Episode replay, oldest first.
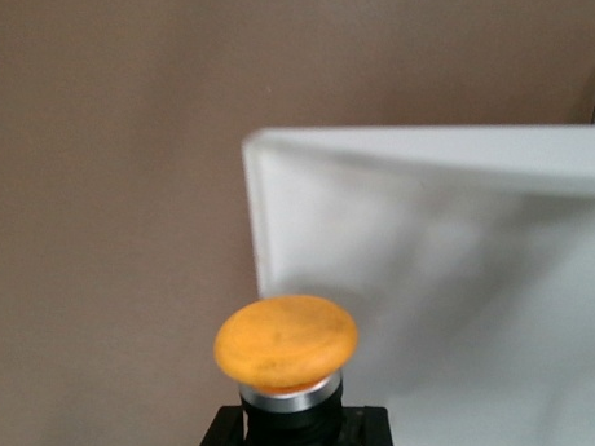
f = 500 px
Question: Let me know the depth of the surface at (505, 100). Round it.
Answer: 13 inches.

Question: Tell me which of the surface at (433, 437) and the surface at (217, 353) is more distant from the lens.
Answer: The surface at (433, 437).

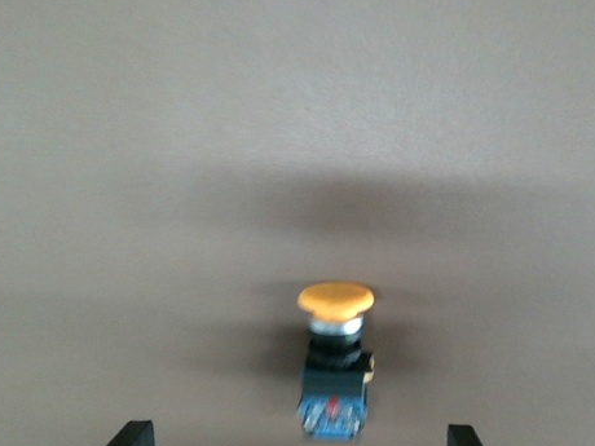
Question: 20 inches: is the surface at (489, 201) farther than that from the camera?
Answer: No.

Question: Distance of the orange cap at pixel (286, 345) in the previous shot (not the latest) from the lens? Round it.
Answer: 5 inches.

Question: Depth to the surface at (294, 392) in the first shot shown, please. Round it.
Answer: 5 inches.

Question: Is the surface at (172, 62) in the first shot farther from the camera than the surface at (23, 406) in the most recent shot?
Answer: Yes.

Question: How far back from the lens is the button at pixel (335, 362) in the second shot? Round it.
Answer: 10 inches.

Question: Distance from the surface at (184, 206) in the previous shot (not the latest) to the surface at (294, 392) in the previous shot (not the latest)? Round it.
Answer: 12 inches.

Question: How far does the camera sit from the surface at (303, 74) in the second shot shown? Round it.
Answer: 10 inches.

